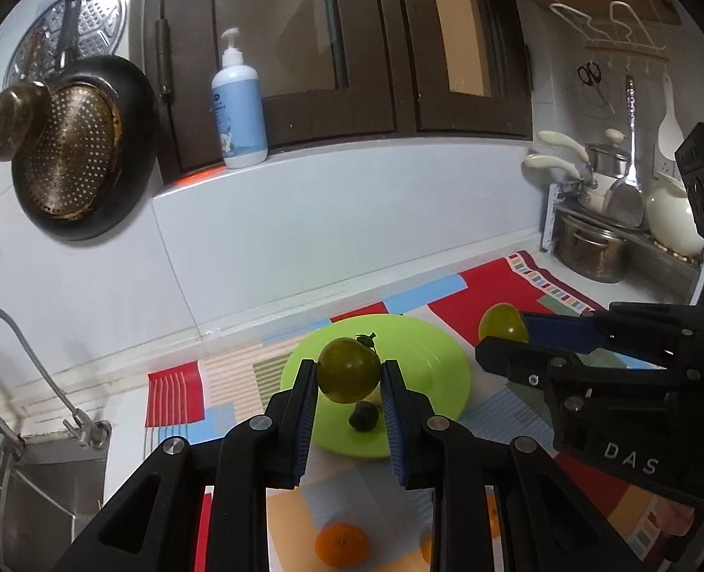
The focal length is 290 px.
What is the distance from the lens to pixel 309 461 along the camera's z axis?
0.25 m

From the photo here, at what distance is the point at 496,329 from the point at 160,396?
0.39 metres

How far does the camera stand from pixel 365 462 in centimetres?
24.3

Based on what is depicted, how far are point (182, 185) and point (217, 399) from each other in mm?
268

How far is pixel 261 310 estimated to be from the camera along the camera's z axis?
0.40 m

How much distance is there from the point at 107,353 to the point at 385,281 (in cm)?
45.1

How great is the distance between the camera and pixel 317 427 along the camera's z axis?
26.8cm

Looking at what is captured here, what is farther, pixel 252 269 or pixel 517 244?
pixel 517 244

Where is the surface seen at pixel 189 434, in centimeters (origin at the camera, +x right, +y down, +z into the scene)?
(-19.1, 17.4, 27.3)

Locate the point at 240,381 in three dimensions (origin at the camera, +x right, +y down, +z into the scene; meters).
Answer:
(-0.144, 0.123, 0.347)

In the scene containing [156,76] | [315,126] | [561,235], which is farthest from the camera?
[561,235]

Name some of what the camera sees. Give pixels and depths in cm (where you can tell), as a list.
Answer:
- steel pot (591, 252): 43.9 cm
- green tomato (347, 369): 10.5 cm
- lime green plate (429, 357): 34.5 cm
- hanging pan (76, 147)
- dark fruit (363, 416): 26.2 cm
- soap bottle (239, 109): 27.7 cm

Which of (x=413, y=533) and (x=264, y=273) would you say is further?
(x=264, y=273)

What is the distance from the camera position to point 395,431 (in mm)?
79

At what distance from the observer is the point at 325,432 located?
0.26 meters

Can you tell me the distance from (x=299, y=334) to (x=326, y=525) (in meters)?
0.26

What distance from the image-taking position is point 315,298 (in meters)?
0.42

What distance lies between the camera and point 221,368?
1.176 ft
